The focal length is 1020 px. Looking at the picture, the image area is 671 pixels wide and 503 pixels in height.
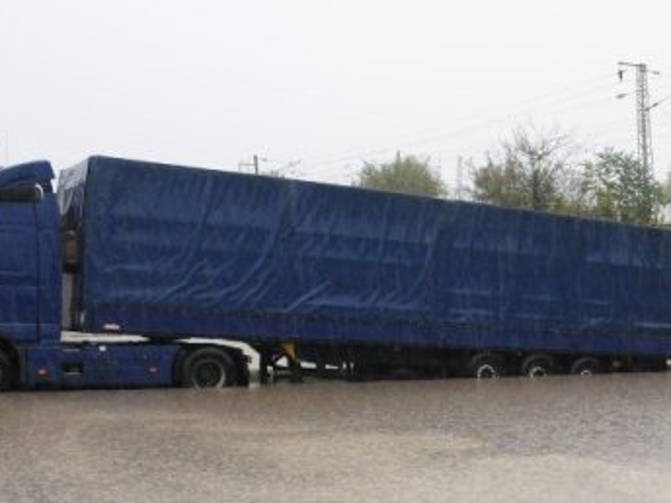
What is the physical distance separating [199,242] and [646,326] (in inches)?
371

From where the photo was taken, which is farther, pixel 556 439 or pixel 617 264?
pixel 617 264

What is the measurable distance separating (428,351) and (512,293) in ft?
6.28

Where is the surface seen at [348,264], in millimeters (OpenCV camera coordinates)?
(214, 211, 16888)

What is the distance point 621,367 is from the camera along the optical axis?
20.2 metres

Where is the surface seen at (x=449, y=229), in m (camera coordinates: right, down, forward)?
(2.02, -0.40, 17.94)

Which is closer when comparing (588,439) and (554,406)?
(588,439)

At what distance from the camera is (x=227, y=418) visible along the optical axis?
1229cm

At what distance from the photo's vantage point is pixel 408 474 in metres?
8.72

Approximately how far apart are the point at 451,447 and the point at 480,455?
20.9 inches

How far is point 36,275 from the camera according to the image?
1498cm

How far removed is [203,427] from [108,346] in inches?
172

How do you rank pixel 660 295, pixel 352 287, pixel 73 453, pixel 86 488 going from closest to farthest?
pixel 86 488
pixel 73 453
pixel 352 287
pixel 660 295

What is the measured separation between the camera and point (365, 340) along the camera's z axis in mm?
16896

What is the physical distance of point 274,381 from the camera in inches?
674

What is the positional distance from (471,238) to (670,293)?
5.13 m

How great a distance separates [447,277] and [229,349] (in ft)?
13.5

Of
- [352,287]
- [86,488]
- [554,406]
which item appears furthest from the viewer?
[352,287]

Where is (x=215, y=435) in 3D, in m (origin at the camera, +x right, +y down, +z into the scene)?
(-1.26, 1.94, 10.81)

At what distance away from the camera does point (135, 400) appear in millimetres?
14115

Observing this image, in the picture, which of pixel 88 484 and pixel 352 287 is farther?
pixel 352 287

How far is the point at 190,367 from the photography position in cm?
1572

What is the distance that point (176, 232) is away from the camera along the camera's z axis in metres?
15.7
